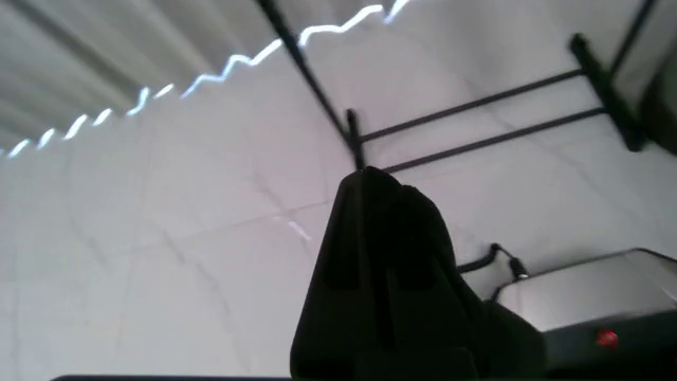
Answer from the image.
the point at (127, 204) or the point at (542, 192) farther away = the point at (127, 204)
the point at (50, 284) depth = 1.4 m
the point at (177, 350) depth value = 1.1 m
